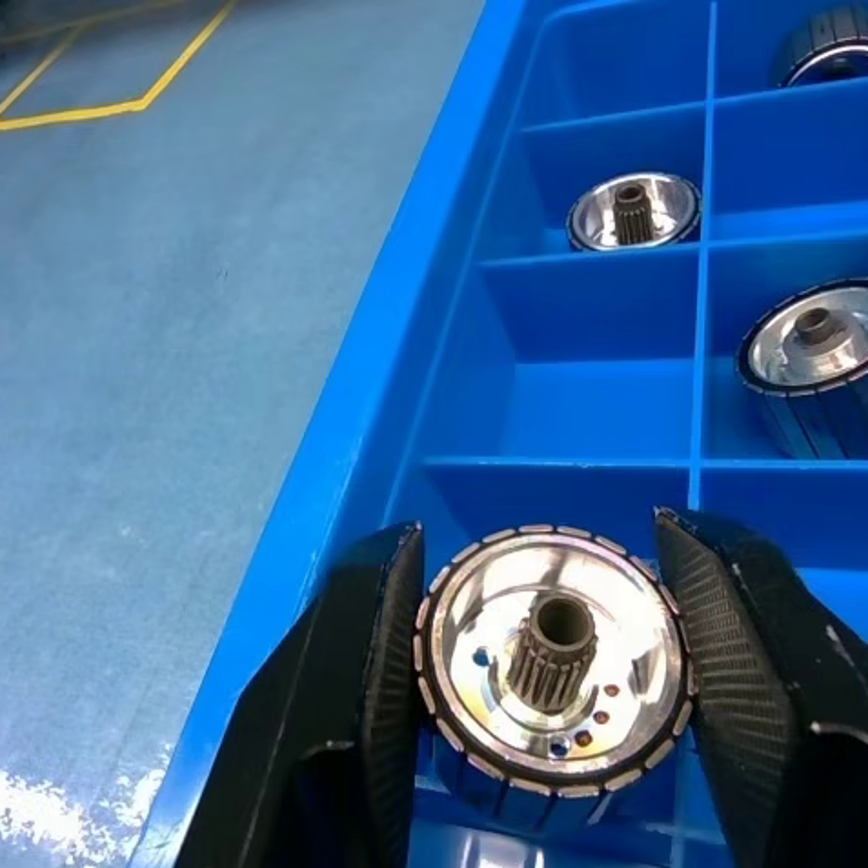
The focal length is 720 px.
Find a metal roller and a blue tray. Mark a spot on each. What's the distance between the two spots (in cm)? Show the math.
Metal roller: at (550, 654), depth ≈ 8.7 cm
Blue tray: at (521, 381), depth ≈ 18.8 cm
Difference across the image ≈ 4.2 cm
Depth difference = 18.8 - 8.7 = 10.1 cm
Straight-line distance = √(difference across the image² + depth difference²) = √(4.2² + 10.1²) = 10.9 cm
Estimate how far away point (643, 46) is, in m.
0.22
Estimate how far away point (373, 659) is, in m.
0.07
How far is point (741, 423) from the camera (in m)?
0.16
